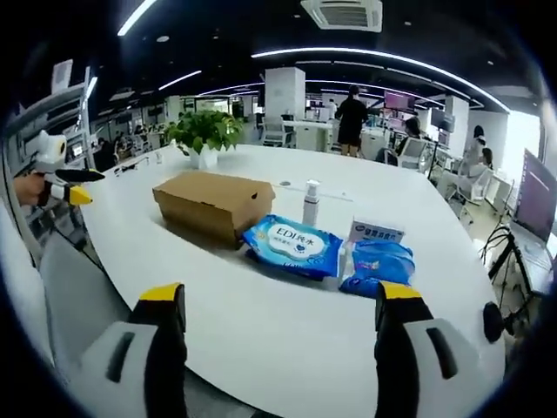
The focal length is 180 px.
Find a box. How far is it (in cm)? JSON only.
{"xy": [219, 206], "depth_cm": 33.3}
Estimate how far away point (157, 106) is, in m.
4.66
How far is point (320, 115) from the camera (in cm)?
505.1
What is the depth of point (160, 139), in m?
4.44
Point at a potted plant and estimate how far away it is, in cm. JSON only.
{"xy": [205, 132], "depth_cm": 73.0}
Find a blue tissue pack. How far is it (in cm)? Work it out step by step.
Position in the image: (287, 244)
Opposite edges: (246, 231), (337, 262)
Size in the image = sqrt((337 - 246)**2 + (262 - 231)**2) = 96 px
Actual size ~ 17.5 cm
Depth = focal length * actual size / size in the image = 180 * 17.5 / 96 = 32.8 cm
